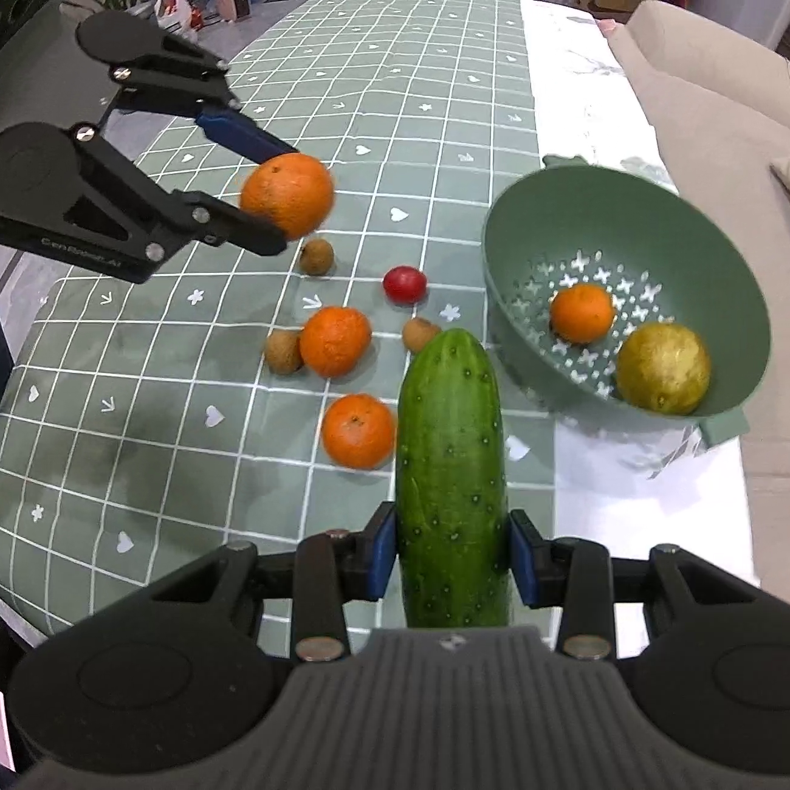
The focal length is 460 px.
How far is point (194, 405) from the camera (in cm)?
27.3
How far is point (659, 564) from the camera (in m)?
0.082
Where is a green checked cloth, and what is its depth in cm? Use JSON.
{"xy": [157, 395], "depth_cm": 27.3}
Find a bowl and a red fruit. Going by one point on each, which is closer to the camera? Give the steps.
Bowl: pixel (735, 291), depth ≈ 27.0 cm
Red fruit: pixel (404, 284), depth ≈ 29.9 cm
Depths: 27.0 < 29.9
Closer: bowl
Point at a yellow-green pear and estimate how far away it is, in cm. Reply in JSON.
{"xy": [663, 367], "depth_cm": 24.8}
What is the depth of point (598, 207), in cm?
30.5
